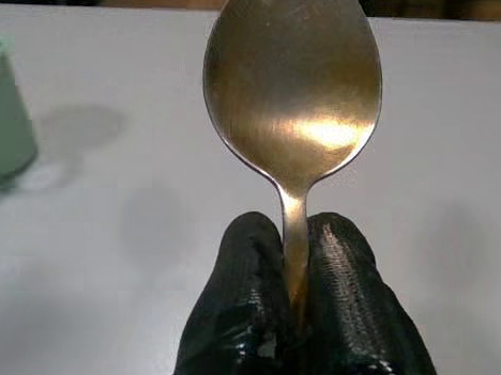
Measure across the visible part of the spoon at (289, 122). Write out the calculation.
Physical size ~ 4.4 cm
Opposite edges: (230, 149), (382, 81)
Size in the image = sqrt((382 - 230)**2 + (149 - 81)**2) = 167 px
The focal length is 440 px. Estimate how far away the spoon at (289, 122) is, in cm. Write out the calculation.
Depth = focal length * physical size / size in the image = 440 * 4.4 / 167 = 11.6 cm
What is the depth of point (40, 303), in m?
0.220
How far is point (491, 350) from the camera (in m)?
0.194
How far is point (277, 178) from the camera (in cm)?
11.1
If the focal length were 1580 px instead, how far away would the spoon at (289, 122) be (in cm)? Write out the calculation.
Depth = focal length * physical size / size in the image = 1580 * 4.4 / 167 = 41.6 cm
